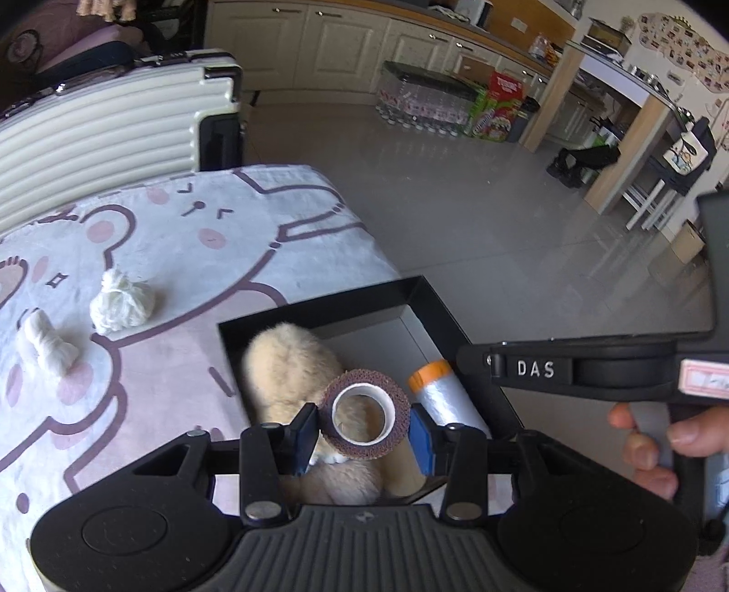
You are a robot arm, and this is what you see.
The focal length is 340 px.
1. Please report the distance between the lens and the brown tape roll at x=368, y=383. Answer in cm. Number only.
13.5
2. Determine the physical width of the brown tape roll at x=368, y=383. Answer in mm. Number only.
36
